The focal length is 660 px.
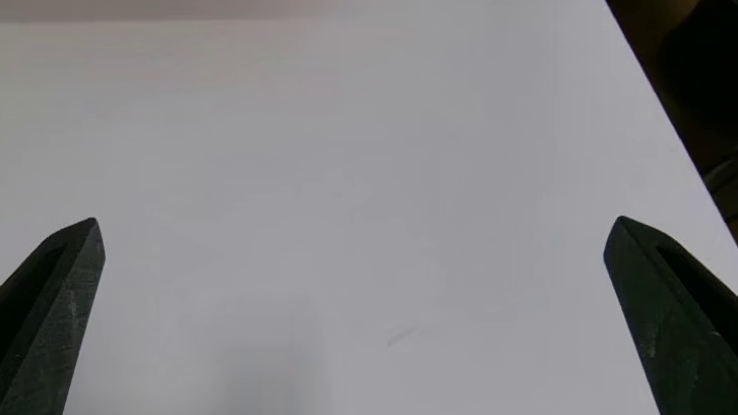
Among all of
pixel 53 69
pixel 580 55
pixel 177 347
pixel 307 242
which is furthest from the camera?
pixel 580 55

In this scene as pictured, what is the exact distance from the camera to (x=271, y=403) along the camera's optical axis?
0.263 metres

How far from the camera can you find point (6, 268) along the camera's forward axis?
26.7 centimetres

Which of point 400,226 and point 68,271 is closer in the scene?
point 68,271

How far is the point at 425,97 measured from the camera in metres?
0.381

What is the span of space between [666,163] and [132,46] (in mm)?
303

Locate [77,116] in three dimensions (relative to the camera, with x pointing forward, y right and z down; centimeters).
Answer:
(32.0, -14.5, -4.6)

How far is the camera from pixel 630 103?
41.7cm

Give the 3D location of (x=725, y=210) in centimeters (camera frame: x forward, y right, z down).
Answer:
(143.9, 72.3, 1.0)

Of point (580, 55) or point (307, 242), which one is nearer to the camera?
point (307, 242)

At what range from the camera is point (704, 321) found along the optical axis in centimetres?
9.6

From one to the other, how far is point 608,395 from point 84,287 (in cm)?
25.8

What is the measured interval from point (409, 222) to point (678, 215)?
0.498 ft

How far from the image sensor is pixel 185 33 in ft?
1.206

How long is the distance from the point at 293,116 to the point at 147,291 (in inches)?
4.93

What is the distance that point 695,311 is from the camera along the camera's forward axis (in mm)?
98

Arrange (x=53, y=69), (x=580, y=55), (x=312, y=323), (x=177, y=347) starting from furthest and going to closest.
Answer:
(x=580, y=55) > (x=53, y=69) > (x=312, y=323) > (x=177, y=347)

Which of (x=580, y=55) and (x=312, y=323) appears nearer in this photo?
(x=312, y=323)

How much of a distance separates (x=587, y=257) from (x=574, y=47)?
154mm

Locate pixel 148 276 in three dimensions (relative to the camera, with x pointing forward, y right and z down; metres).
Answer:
(0.281, -0.097, 0.030)

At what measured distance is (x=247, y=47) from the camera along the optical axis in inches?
14.65

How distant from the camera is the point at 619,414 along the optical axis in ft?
0.977
